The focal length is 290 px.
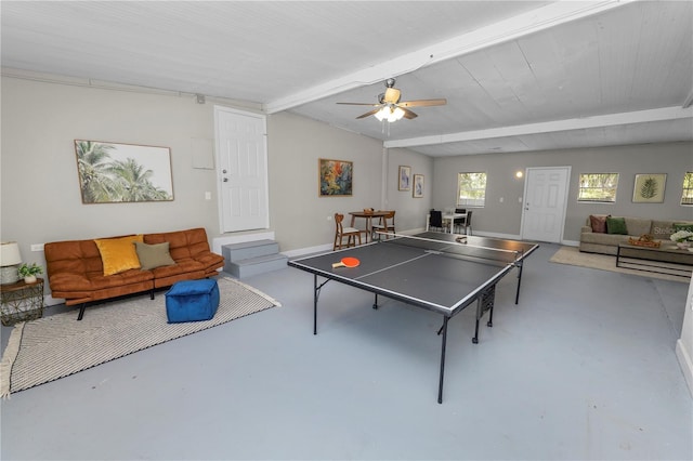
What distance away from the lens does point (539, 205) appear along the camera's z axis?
25.7 feet

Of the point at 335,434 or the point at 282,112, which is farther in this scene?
the point at 282,112

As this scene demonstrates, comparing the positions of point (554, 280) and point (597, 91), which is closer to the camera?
point (597, 91)

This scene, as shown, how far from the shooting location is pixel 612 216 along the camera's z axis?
6645mm

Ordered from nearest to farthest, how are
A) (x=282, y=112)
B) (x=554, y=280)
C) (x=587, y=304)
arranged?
(x=587, y=304) < (x=554, y=280) < (x=282, y=112)

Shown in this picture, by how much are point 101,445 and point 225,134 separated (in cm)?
411

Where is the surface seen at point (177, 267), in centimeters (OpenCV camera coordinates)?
(-210, 46, 355)

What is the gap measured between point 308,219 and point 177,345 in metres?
3.70

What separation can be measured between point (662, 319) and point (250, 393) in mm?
4172

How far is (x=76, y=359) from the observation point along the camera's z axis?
2285 millimetres

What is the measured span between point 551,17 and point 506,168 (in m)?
6.85

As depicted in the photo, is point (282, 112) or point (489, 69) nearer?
point (489, 69)

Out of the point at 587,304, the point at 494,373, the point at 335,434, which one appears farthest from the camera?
the point at 587,304

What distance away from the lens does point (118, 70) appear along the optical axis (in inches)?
128

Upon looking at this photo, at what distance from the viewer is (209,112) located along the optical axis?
14.4 feet

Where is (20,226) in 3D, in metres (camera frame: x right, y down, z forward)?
(-3.58, -0.04, 3.15)

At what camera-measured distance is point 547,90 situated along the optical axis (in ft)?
12.0

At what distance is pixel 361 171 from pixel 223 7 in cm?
494

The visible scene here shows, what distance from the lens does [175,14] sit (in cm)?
225

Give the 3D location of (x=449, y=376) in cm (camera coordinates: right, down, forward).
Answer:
(77, 108, 214)

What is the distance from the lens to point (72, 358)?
230 cm

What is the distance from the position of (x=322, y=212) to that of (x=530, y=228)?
6027 millimetres

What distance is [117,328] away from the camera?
2.78 metres
